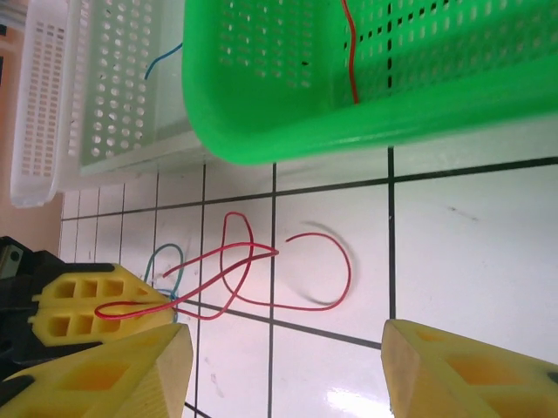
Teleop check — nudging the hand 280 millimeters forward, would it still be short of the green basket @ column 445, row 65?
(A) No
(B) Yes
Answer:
(A)
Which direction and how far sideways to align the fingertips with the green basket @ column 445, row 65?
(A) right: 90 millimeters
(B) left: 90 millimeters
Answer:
(A)
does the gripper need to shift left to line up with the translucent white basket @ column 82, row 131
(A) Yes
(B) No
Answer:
(A)
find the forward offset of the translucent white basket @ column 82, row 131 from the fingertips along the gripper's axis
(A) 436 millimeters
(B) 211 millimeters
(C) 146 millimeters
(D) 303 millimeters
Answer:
(D)
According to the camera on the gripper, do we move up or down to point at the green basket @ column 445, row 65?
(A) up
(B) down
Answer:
(A)
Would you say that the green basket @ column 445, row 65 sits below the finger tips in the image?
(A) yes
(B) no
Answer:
(B)
